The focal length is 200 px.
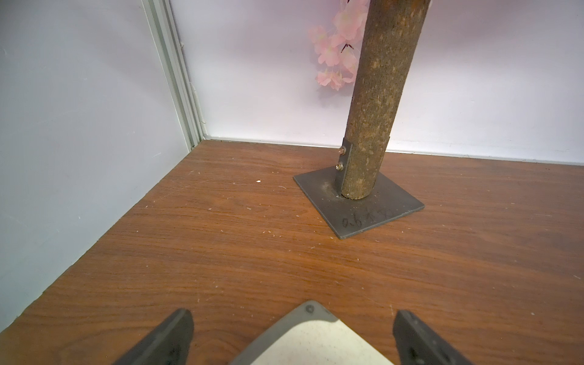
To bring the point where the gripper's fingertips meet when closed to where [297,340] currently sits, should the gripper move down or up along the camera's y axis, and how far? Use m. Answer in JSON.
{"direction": "down", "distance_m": 0.059}

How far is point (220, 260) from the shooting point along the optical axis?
22.3 centimetres

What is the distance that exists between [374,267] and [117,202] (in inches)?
14.66

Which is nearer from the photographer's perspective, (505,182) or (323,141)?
(505,182)

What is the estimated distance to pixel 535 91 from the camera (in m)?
0.377

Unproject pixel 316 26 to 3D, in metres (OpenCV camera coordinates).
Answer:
(0.043, -0.273, 0.355)

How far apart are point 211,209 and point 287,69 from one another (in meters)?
0.294

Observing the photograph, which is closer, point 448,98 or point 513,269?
point 513,269

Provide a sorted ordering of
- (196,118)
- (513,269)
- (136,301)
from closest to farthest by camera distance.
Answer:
(136,301) → (513,269) → (196,118)

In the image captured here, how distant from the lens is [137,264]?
0.221m

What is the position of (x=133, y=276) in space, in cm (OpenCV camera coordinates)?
(-16.4, 7.9, 21.0)

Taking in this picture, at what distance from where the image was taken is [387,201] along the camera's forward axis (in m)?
0.296

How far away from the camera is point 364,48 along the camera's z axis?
20.7 centimetres

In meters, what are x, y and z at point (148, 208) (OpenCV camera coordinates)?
(-0.205, 0.019, 0.293)

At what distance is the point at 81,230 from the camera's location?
0.868 feet

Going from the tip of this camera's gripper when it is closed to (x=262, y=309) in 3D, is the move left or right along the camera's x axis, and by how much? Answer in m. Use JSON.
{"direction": "left", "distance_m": 0.027}

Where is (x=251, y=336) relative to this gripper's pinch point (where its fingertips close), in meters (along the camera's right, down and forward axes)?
(-0.033, 0.059, 0.073)

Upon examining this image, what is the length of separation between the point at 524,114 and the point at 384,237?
0.424 m

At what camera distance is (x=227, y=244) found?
239mm

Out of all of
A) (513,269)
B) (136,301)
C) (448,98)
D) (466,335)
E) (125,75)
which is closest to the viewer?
(466,335)

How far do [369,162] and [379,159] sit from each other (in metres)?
0.016

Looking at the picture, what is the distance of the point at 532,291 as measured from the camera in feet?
0.646

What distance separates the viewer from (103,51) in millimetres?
279

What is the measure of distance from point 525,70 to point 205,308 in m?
0.601

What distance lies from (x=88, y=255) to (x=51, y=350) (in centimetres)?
9.7

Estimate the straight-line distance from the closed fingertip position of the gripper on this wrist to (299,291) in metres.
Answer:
0.108
